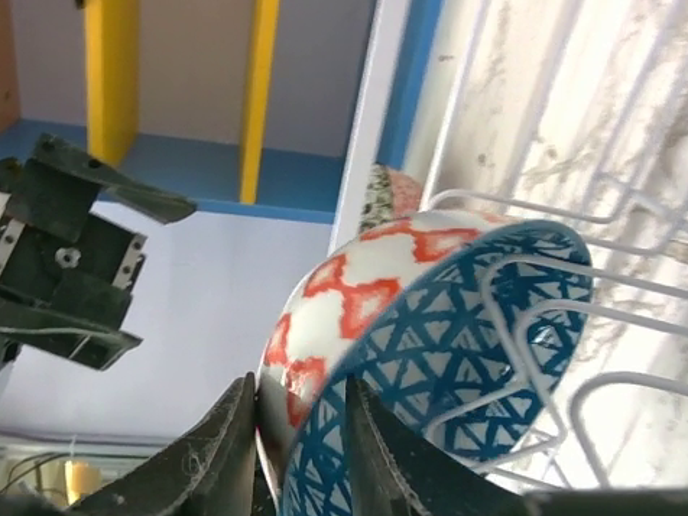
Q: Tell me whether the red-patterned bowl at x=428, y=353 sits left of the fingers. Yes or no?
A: no
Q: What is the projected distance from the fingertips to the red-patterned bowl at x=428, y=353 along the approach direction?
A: 25 mm
